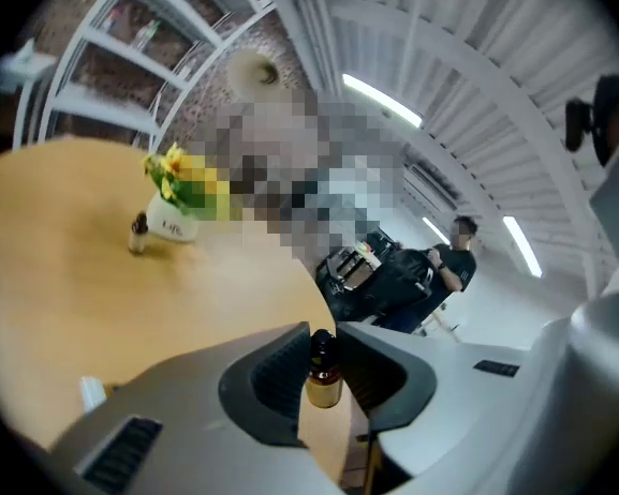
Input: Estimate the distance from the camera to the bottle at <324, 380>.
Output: 4.0 inches.
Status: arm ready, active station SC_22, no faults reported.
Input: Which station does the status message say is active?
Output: SC_22
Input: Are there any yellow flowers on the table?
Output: Yes, there are yellow flowers on the table.
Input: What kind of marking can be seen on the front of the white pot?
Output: The white pot has dark lettering on its front.
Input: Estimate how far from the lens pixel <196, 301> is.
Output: 10.5 inches.
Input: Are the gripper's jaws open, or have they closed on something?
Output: Closed on a small bottle
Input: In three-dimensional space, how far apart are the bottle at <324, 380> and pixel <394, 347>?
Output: 2.6 inches.
